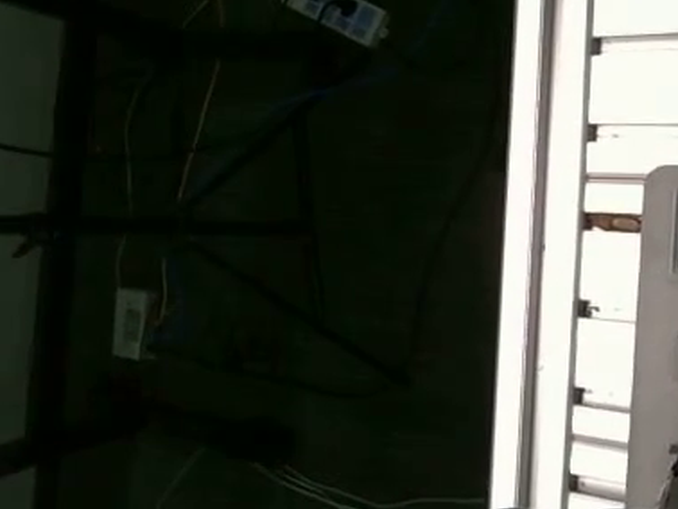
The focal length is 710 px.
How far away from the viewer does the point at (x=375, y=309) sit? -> 122.8 centimetres.
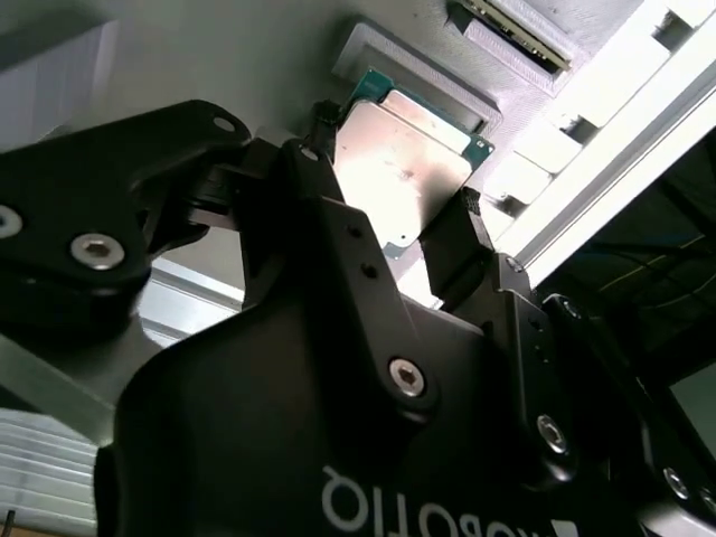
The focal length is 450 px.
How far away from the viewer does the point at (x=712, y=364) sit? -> 104.0 centimetres.
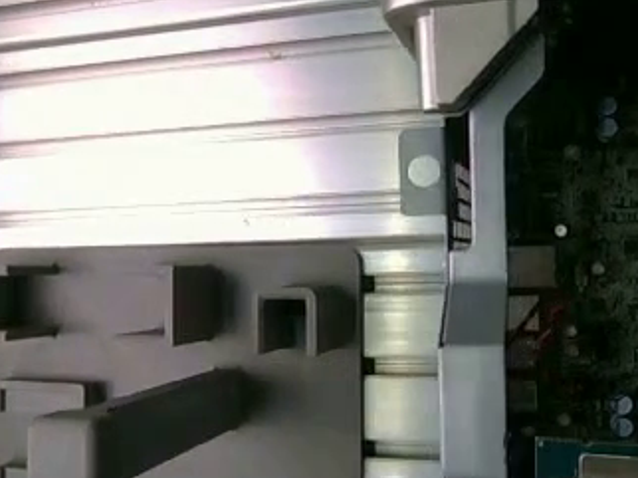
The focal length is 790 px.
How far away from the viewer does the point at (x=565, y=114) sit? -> 29.9 centimetres.
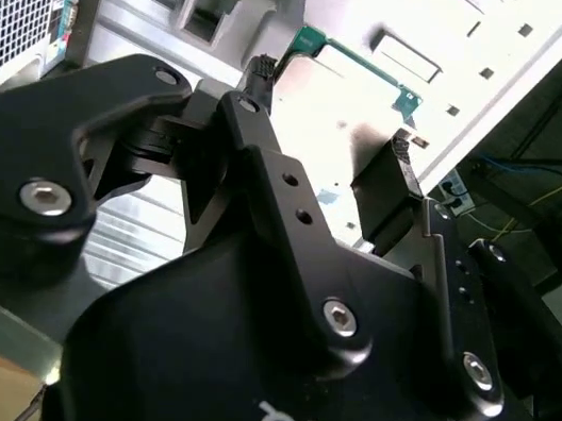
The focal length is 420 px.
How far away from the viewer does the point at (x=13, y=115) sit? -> 7.4 centimetres.
